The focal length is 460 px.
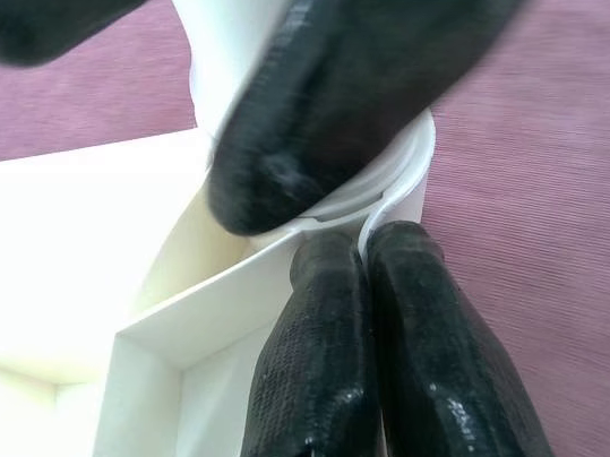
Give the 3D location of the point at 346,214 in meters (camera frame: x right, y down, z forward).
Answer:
(0.008, -0.003, 0.087)

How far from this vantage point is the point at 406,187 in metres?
0.09

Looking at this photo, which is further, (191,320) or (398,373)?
(191,320)

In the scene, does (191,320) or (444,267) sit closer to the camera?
(444,267)

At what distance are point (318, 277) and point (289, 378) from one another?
0.057 ft

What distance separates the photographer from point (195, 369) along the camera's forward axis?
0.478 ft

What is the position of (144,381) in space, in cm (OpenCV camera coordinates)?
(-4.2, 4.0, 12.4)

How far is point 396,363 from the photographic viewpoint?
0.192 ft

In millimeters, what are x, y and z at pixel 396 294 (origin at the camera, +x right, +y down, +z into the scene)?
(13, 10, 67)

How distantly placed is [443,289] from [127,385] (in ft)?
0.29

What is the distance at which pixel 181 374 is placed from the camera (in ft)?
0.48

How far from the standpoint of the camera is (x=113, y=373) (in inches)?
4.55

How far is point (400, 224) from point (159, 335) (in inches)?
2.91

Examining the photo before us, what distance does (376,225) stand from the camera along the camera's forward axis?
8.4 centimetres

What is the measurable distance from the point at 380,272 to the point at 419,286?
0.038 feet

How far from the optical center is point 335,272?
0.07 metres

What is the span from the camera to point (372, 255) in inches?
3.22

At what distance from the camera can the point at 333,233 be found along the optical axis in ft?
0.28
